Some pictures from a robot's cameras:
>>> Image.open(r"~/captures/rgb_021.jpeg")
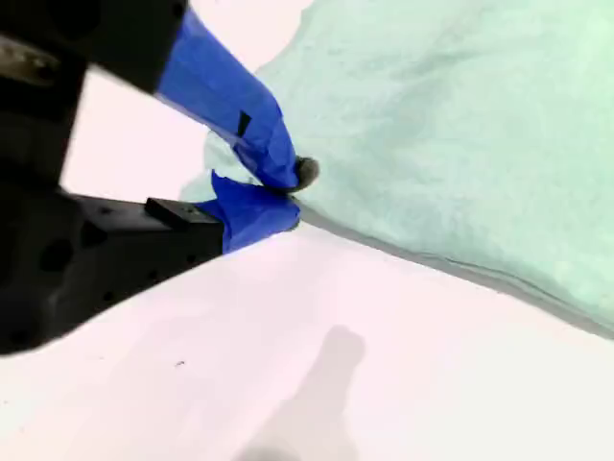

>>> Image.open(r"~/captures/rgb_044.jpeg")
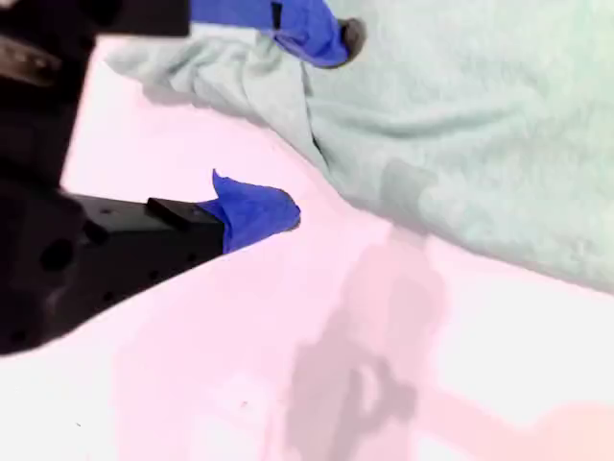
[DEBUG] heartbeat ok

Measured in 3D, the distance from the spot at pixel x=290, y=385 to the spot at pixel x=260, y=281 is 2 in.
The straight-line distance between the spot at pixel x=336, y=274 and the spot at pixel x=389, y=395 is 2 in.
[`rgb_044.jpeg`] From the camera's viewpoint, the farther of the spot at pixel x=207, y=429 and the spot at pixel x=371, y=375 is the spot at pixel x=207, y=429.
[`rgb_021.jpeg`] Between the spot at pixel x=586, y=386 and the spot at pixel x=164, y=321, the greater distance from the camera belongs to the spot at pixel x=164, y=321.
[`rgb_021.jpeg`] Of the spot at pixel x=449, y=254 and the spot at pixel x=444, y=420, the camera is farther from the spot at pixel x=449, y=254.
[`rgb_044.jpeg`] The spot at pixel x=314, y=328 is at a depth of 6 in.
